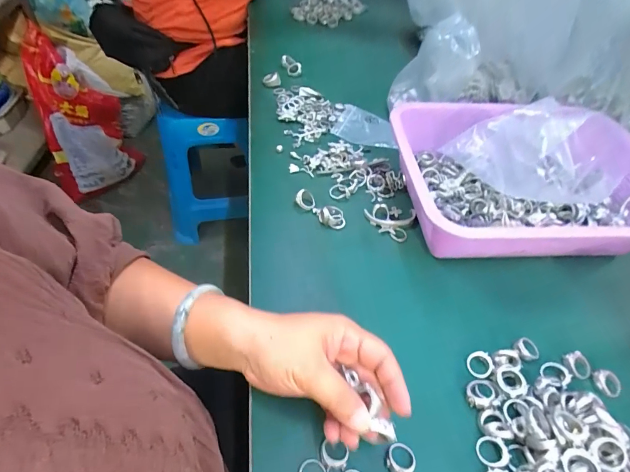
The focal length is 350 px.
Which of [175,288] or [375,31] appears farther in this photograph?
[375,31]

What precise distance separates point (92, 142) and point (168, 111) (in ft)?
2.216

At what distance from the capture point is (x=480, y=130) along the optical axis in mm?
466

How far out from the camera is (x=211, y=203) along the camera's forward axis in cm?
110.5

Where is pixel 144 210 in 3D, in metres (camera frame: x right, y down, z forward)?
(-0.685, -0.102, 1.390)

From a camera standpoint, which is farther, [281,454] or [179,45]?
[179,45]

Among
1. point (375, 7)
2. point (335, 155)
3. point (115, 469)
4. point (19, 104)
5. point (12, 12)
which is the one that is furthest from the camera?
point (19, 104)

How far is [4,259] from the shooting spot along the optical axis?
16.4cm

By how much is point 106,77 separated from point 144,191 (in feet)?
1.485

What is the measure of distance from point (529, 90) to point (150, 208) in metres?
1.314

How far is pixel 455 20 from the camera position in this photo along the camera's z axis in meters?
0.484

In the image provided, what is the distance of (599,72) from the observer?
0.500 metres

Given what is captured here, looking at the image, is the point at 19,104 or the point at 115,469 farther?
the point at 19,104

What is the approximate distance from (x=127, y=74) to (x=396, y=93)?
1161 mm

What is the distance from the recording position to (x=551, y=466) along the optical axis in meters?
0.253

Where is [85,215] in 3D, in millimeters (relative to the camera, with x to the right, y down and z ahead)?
(-183, -16, 275)

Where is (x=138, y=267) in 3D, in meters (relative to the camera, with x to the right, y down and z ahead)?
(-0.153, 0.027, 0.299)

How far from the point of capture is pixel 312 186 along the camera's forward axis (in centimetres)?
46.4

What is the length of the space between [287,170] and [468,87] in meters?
0.315

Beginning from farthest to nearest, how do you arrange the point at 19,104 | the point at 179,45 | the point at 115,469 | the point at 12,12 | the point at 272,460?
the point at 19,104, the point at 12,12, the point at 179,45, the point at 272,460, the point at 115,469

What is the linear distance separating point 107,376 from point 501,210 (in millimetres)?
407

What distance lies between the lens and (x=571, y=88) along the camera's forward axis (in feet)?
1.715

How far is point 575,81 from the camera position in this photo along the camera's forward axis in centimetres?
51.4
